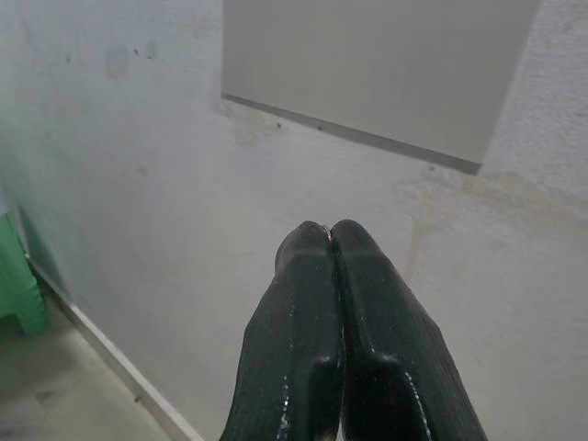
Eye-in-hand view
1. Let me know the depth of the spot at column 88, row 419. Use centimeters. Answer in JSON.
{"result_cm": 93.4}
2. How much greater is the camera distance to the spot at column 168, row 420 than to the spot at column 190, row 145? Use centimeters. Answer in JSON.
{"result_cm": 38.3}
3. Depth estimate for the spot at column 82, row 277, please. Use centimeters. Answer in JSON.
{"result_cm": 101.2}
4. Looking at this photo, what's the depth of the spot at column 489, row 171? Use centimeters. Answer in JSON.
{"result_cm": 28.8}
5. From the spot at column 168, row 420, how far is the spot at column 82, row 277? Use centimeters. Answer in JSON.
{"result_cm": 43.8}
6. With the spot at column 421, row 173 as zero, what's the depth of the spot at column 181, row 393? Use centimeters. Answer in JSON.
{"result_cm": 51.9}
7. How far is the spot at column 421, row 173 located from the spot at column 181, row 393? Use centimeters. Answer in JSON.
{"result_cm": 76.8}
